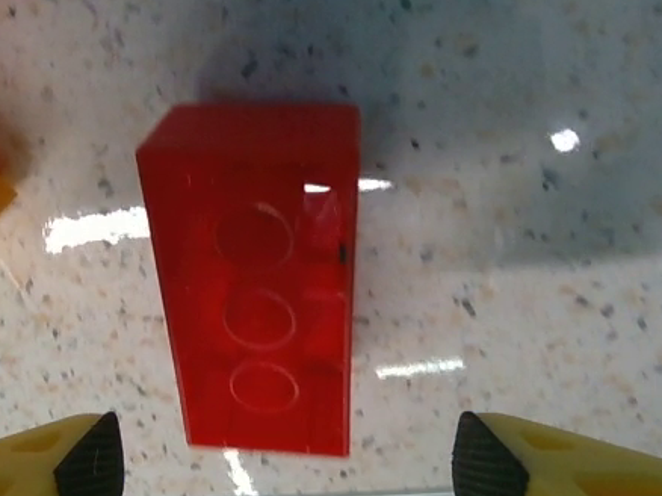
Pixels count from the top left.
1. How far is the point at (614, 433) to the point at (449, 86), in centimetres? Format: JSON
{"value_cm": 9.3}
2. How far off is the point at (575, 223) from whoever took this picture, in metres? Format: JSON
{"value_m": 0.112}
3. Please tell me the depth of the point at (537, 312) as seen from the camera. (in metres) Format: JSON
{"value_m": 0.123}
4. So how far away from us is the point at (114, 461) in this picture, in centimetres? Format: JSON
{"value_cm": 8.8}
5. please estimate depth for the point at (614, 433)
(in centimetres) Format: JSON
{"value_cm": 14.2}
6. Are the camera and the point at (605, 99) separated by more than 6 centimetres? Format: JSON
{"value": true}
